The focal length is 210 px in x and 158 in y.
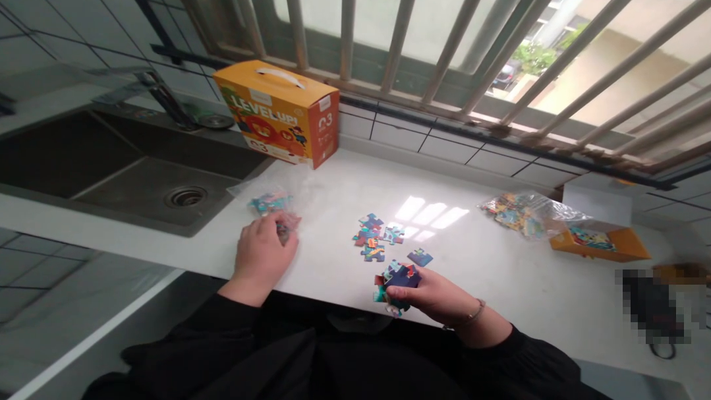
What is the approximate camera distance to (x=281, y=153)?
57.8 cm

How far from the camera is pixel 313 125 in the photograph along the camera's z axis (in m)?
0.461

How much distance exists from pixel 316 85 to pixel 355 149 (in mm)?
232

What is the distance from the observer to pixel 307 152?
0.531 m

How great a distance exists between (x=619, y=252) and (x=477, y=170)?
460mm

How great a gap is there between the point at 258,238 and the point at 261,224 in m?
0.031

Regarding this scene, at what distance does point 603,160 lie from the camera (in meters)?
0.443

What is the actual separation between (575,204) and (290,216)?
2.352 feet

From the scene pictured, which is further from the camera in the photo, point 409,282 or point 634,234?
point 634,234

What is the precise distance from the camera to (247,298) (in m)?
0.311

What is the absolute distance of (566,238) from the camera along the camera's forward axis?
1.496 ft

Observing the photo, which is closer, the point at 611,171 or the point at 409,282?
the point at 409,282

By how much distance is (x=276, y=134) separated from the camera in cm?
51.3

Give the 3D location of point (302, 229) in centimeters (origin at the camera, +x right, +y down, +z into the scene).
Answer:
(-10.8, 8.4, 46.3)

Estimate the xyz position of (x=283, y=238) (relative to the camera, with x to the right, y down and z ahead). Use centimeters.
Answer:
(-14.1, 10.5, 44.4)

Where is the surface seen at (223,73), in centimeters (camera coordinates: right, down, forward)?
(-23.9, -31.0, 44.5)

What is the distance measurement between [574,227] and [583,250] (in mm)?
80

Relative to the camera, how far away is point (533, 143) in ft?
1.527

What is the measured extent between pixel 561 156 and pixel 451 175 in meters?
0.271

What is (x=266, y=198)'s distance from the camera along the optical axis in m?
0.504
